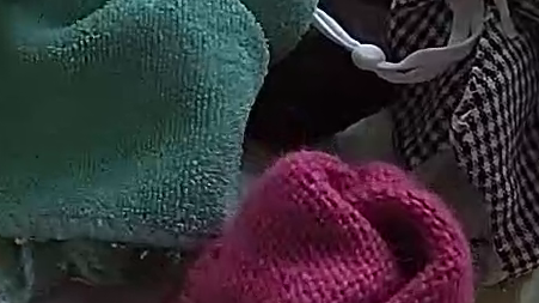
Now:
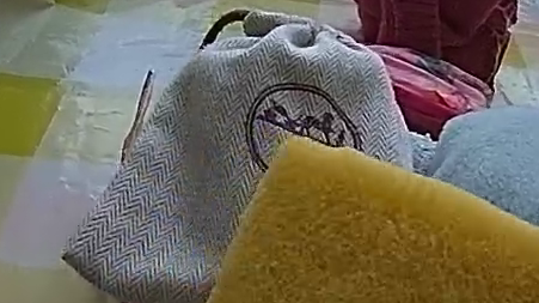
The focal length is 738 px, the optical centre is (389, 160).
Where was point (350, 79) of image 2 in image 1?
out of view
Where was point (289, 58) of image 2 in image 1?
out of view
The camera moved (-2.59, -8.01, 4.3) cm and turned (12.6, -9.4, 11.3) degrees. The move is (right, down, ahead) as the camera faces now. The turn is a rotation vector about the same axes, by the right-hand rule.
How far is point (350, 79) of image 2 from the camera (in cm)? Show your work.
Same point in image 1: out of view, so can't triangulate
Depth ≈ 22.4 cm
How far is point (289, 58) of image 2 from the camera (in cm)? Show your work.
Same point in image 1: out of view, so can't triangulate
Depth ≈ 21.5 cm
